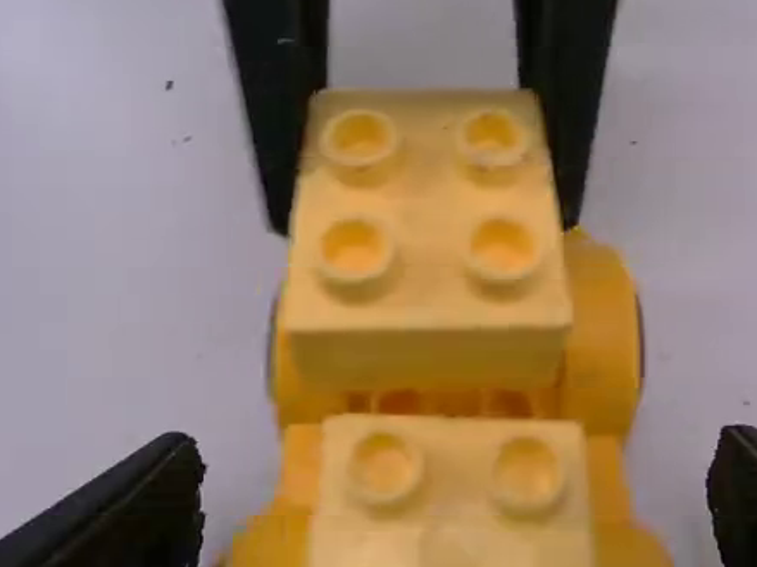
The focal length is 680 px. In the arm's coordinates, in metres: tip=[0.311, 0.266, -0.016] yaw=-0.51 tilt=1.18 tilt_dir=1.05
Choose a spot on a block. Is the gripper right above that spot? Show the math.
Block: at (428, 281)
Where the gripper would land: (460, 467)
Gap right in the picture ≈ -0.004 m
Gap up in the picture ≈ 0.009 m
Picture right, in the arm's axes = (cos(yaw), sin(yaw)) = (cos(-0.51), sin(-0.51)) = (0.873, -0.488)
Picture up, in the arm's axes = (-sin(yaw), cos(yaw)) = (0.488, 0.873)
Move = gap right * picture right + gap up * picture up = -0.004 * (0.873, -0.488) + 0.009 * (0.488, 0.873) = (0.001, 0.010) m
Goal = tip + move = (0.311, 0.266) + (0.001, 0.010) = (0.312, 0.276) m
Distance to move = sqrt(0.001^2 + 0.010^2) = 0.010 m
Lined up (within 0.02 m)? 0.010 < 0.02, so yes
